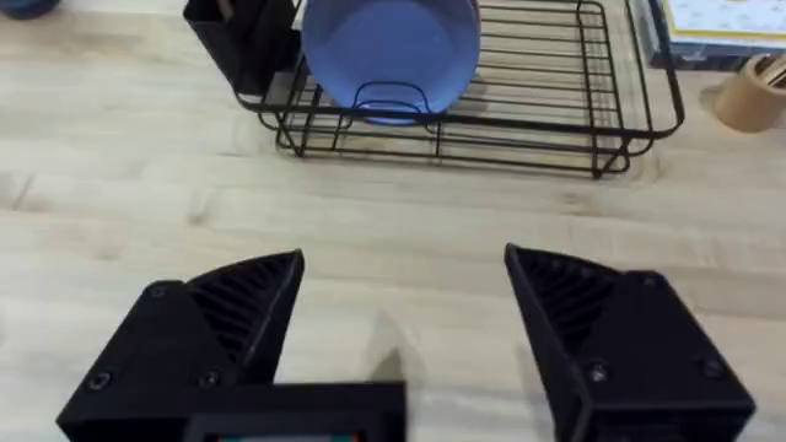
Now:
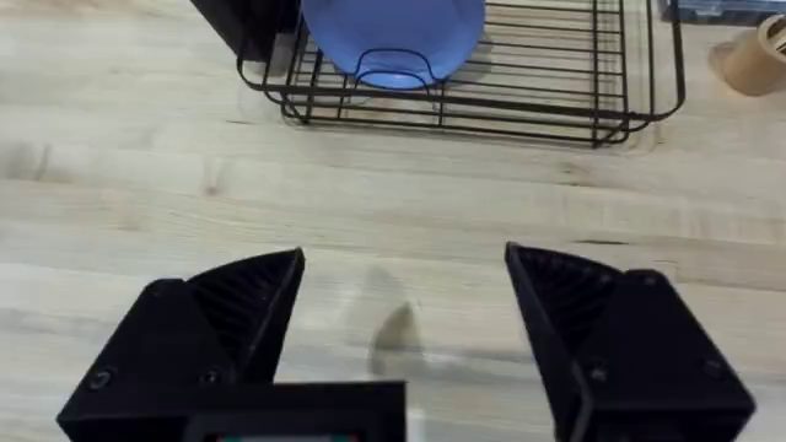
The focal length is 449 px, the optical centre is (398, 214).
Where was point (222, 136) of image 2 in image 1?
[214, 168]
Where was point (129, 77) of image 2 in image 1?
[125, 113]
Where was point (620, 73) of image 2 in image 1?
[615, 108]
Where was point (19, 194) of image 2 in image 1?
out of view
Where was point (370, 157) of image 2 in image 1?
[365, 188]
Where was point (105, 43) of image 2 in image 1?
[105, 83]
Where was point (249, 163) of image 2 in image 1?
[240, 193]
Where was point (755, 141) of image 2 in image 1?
[758, 173]
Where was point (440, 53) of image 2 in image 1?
[436, 87]
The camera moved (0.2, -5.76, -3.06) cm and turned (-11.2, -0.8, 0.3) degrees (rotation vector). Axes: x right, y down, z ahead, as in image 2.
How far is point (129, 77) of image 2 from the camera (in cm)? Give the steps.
In image 1: (125, 113)
Lens distortion: small
With the camera's turn undone = (125, 113) rotated by (11.2, 0.8, -0.3) degrees = (115, 18)
Disparity in y = 18 - 77 = -59 px
Pixels from centre = 18 - 214 = -196 px
Depth = (focal length * move down - pixels from centre * move ahead) / disparity = (449 * (-5.76) - (-196) * (-3.06)) / (-59) = (-2586.24 - 599.76) / (-59) = -3186 / (-59) = 54.0 cm
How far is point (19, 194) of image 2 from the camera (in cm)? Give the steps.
In image 1: out of view, so can't triangulate
Estimated depth ≈ 49.8 cm
